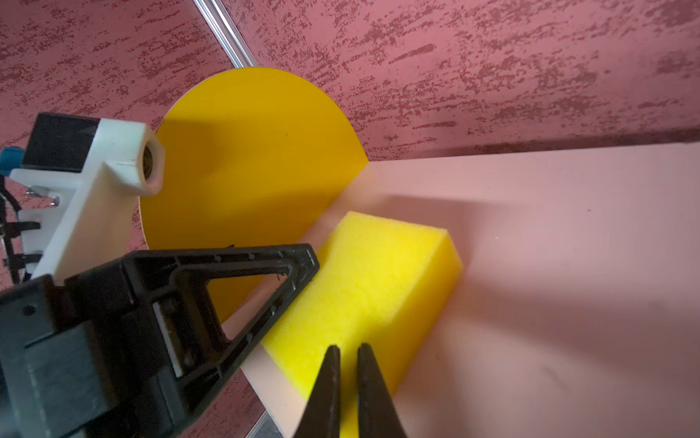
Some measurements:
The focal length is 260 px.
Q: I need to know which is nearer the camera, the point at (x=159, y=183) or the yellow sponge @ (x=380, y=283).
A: the yellow sponge @ (x=380, y=283)
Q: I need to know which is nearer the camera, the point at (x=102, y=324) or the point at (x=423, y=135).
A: the point at (x=102, y=324)
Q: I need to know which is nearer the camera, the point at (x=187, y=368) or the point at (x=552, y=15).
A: the point at (x=187, y=368)
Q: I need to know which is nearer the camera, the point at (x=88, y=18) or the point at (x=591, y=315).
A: the point at (x=591, y=315)
